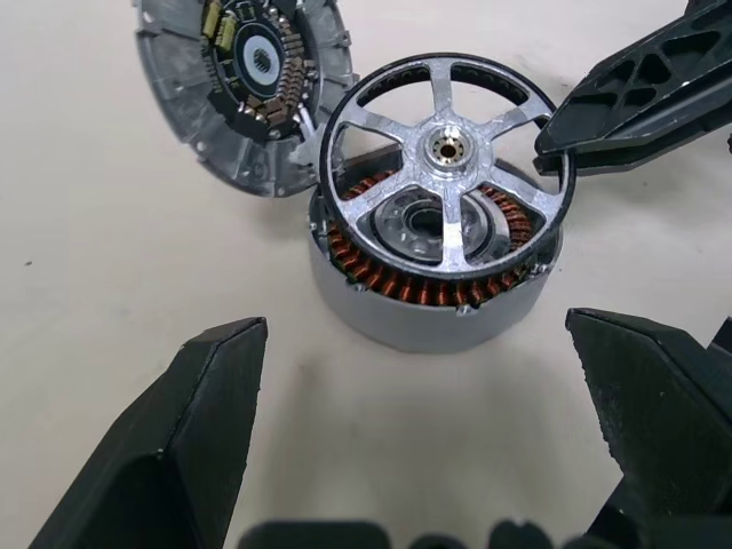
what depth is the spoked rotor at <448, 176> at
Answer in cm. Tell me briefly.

Estimated at 13.9 centimetres.

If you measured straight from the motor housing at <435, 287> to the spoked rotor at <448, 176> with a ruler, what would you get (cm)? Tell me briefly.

Approximately 3.5 centimetres.

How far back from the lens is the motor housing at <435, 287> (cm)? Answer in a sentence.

I'd say 14.4 centimetres.

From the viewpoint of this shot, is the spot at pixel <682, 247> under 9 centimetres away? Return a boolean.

false

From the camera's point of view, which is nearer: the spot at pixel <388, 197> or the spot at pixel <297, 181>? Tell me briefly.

The spot at pixel <388, 197>, I think.

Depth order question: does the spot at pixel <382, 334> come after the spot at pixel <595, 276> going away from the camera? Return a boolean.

false

